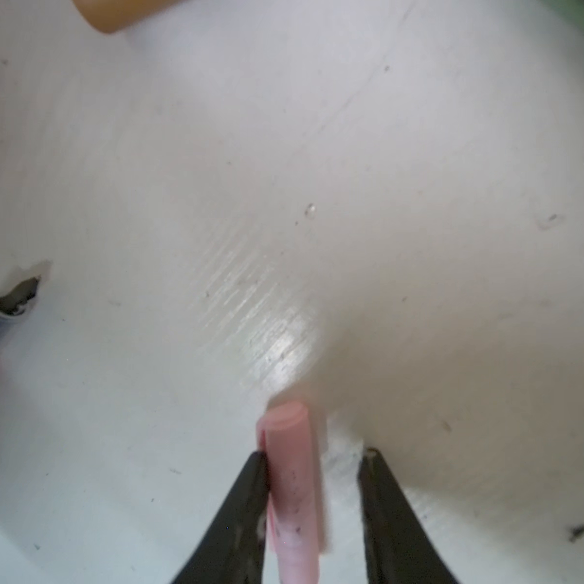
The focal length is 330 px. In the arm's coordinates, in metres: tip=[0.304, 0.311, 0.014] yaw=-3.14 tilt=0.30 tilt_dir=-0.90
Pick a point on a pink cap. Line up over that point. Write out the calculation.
Pink cap: at (293, 470)
Where the gripper would land: (310, 470)
Gap right in the picture ≈ -0.004 m
Gap up in the picture ≈ 0.002 m
Picture right, in the arm's axes = (cos(yaw), sin(yaw)) = (cos(-3.14), sin(-3.14)) = (-1.000, -0.002)
Picture up, in the arm's axes = (-sin(yaw), cos(yaw)) = (0.002, -1.000)
Move = gap right × picture right + gap up × picture up = -0.004 × (-1.000, -0.002) + 0.002 × (0.002, -1.000) = (0.004, -0.002) m
New position = tip + move = (0.304, 0.311) + (0.004, -0.002) = (0.308, 0.309) m
Length of the move = √(0.004² + (-0.002)²) = 0.004 m
Already lined up (within 0.02 m)? 0.004 < 0.02, so yes
